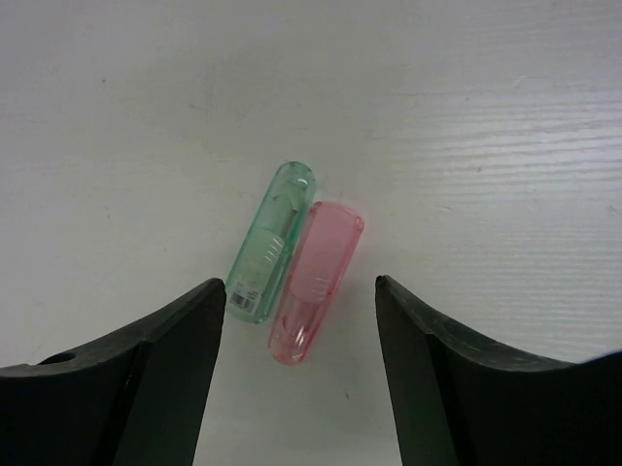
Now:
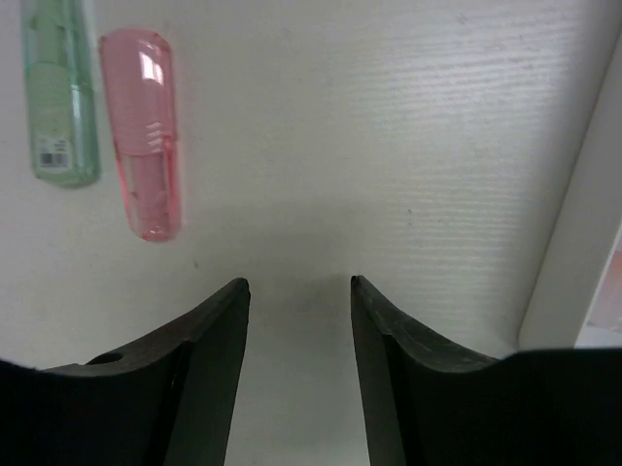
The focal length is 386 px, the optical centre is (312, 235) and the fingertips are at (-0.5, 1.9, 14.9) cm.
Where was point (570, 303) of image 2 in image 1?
out of view
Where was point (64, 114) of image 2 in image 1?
[266, 273]
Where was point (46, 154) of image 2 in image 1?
[238, 295]
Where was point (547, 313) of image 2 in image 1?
out of view
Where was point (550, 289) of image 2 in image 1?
out of view
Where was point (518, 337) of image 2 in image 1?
out of view
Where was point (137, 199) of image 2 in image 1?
[284, 327]
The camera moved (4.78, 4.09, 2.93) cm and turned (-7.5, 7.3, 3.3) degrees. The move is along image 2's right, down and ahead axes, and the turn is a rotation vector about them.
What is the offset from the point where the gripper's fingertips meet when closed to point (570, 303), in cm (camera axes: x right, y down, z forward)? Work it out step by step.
In image 1: out of view, so can't triangulate
Estimated depth ≈ 13.5 cm
Right of the camera = (x − centre x) × depth / focal length = (570 − 312) × 13.5 / 386 = 9.0 cm
Down from the camera = (y − centre y) × depth / focal length = (303 − 235) × 13.5 / 386 = 2.4 cm
Offset = (right, down, depth) − fingertips = (9.0, 2.4, 13.5) − (-0.5, 1.9, 14.9) = (9.5, 0.5, -1.4) cm
Between the fingers? no
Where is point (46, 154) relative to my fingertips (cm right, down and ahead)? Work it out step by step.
In image 1: (238, 295)
Lens distortion: small
Corrected for the turn = (238, 295) rotated by (7.5, -7.3, -3.3) degrees = (189, 251)
Shift in x = 189 − 46 = 143 px
Pixels from centre = 189 − 312 = -123 px
Depth = (focal length × move right − pixels from centre × move ahead) / shift = (386 × 4.78 − (-123) × 2.93) / 143 = (1845.08 − (-360.39)) / 143 = 2205.47 / 143 = 15.4 cm
Right of the camera ≈ -10.8 cm
Down from the camera ≈ -3.3 cm
Offset = (right, down, depth) − fingertips = (-10.8, -3.3, 15.4) − (-0.5, 1.9, 14.9) = (-10.3, -5.2, 0.5) cm
Between the fingers? no
